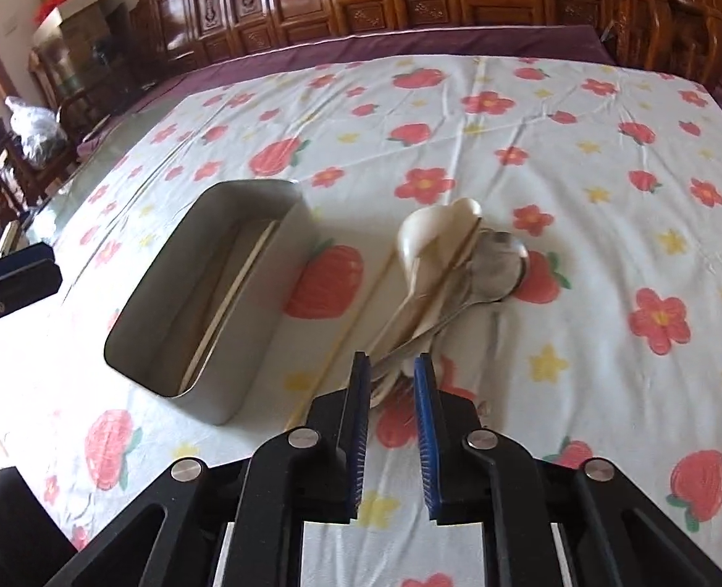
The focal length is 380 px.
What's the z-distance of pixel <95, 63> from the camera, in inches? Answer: 48.4 in
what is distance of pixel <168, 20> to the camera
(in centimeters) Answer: 127.5 cm
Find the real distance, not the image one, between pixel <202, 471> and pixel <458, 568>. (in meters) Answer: 0.175 m
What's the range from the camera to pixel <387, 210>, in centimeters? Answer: 34.1 cm
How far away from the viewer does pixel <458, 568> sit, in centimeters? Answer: 16.6 cm
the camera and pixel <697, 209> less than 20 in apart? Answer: Yes
